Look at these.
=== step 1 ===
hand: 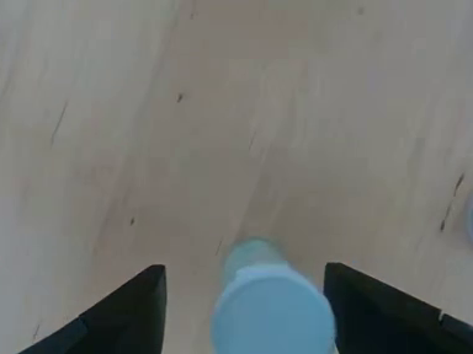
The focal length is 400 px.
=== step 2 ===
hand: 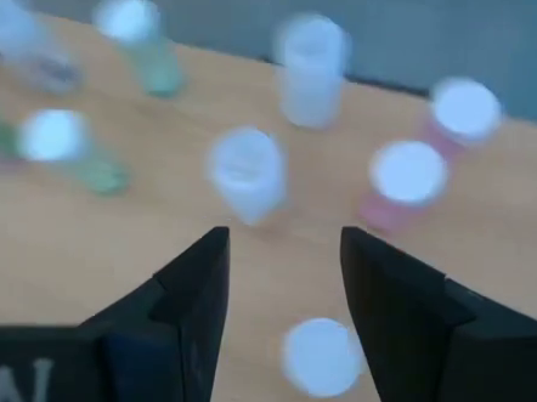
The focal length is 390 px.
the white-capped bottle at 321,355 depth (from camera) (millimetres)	138
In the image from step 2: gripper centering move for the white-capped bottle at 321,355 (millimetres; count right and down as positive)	(+15, +50)
